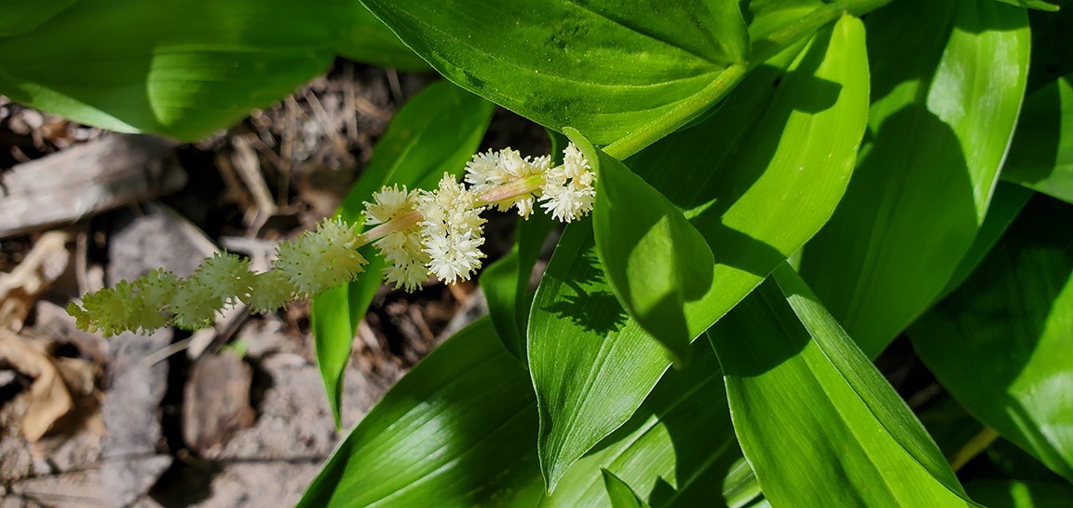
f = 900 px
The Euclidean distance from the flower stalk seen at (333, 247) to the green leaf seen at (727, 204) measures 0.093 metres.
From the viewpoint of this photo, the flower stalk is 0.177 metres away.
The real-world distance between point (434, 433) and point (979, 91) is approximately 0.169 metres.
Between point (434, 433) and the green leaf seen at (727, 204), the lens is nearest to the green leaf seen at (727, 204).
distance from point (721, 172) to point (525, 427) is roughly 0.089 metres
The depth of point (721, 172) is 0.220 metres.
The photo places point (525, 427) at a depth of 0.250 metres.
